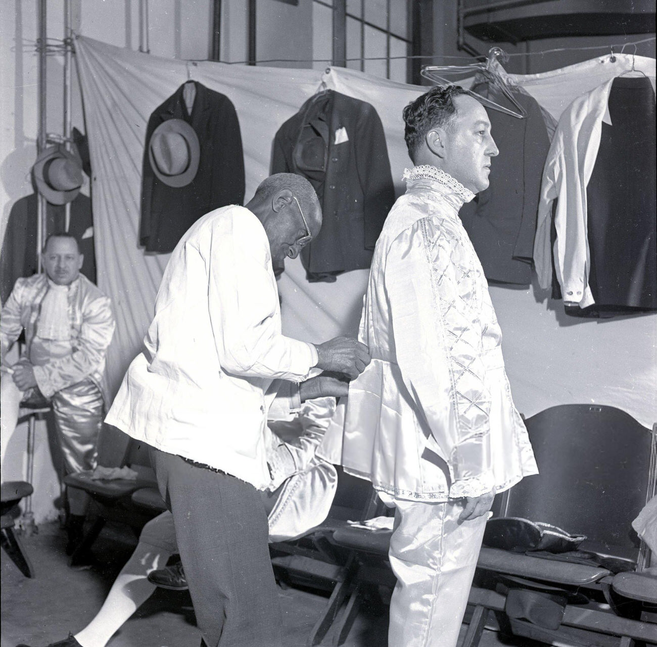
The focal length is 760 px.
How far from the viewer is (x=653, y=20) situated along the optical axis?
230 cm

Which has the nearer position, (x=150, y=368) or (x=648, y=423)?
(x=150, y=368)

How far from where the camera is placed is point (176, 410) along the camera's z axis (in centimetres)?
187

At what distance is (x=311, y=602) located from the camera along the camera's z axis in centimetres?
298

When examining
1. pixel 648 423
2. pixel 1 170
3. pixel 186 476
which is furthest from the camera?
pixel 1 170

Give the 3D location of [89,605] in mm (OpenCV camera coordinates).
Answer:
(-880, 1039, 2807)

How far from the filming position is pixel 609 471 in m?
2.42

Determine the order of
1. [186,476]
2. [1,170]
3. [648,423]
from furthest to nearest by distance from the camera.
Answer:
1. [1,170]
2. [648,423]
3. [186,476]

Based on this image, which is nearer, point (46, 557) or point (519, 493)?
point (519, 493)

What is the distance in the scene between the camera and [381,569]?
2.72 m

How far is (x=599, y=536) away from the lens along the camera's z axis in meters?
2.40

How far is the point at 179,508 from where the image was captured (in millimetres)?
1839

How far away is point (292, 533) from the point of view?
266cm

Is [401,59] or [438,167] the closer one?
[438,167]

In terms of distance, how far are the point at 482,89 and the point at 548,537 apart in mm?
1442

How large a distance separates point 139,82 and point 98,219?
556 mm

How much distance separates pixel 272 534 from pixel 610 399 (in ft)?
3.94

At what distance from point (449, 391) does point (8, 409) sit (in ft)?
6.18

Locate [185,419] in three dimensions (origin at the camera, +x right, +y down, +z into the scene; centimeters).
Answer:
(-35, 24, 187)

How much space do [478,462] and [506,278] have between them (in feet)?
2.74

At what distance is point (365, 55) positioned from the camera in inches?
105

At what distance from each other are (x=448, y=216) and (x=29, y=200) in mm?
1673

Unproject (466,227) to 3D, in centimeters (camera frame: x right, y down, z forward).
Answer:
(45, -31, 249)
